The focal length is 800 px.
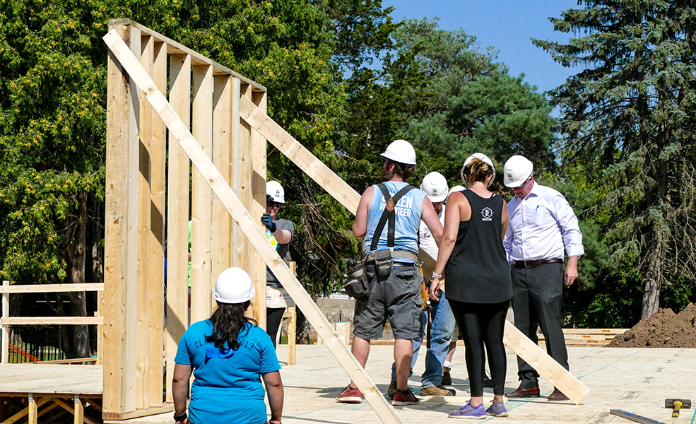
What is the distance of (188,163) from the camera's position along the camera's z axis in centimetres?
589

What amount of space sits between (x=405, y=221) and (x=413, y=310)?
24.4 inches

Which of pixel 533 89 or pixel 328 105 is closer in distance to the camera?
pixel 328 105

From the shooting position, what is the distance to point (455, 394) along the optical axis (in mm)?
6574

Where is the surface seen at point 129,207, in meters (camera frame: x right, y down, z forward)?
(-1.44, -0.03, 5.30)

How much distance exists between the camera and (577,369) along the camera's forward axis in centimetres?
911

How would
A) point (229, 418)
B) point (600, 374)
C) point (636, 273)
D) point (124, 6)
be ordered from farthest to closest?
point (636, 273), point (124, 6), point (600, 374), point (229, 418)

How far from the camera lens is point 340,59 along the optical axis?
101ft

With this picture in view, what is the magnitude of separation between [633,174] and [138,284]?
2595cm

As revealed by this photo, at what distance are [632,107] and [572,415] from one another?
25.0 metres

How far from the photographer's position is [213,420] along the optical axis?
11.9ft

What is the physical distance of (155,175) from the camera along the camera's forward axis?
18.7ft

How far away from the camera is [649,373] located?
8.55 metres

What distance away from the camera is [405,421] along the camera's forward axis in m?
5.09

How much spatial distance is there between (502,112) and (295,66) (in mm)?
18161

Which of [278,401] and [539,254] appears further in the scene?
[539,254]

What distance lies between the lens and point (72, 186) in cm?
1742

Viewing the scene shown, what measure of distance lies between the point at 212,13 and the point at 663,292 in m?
19.5

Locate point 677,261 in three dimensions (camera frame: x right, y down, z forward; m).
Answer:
(11.36, 1.71, 27.70)

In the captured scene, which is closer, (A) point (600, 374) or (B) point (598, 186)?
(A) point (600, 374)

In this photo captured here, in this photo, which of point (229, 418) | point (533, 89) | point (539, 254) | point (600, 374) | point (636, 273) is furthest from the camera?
point (533, 89)

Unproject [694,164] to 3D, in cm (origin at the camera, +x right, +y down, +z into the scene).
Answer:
(1238, -170, 2873)

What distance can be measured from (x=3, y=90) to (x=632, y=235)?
20.5 m
